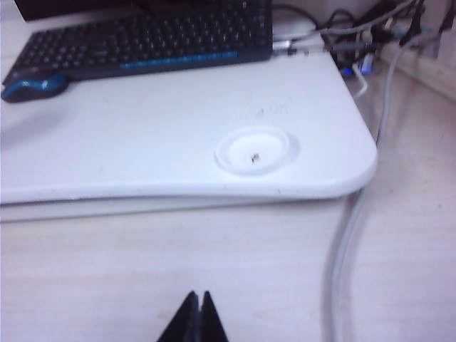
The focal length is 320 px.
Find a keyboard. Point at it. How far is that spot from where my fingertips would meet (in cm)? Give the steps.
Where the fingertips would meet: pixel (201, 296), depth: about 9.6 cm
Keyboard: pixel (229, 32), depth: about 49.4 cm
Ahead = object depth - fingertip depth = 49.4 - 9.6 = 39.8 cm
Right of the fingertips: about 0.4 cm
Down from the fingertips: about -24.6 cm
Total distance = sqrt(ahead^2 + right^2 + down^2) = sqrt(39.8^2 + 0.4^2 + (-24.6)^2) = 46.8 cm
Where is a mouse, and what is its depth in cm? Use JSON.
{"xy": [33, 85], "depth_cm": 46.4}
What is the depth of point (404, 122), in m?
0.40
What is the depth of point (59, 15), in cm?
55.7
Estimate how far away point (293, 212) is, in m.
0.31
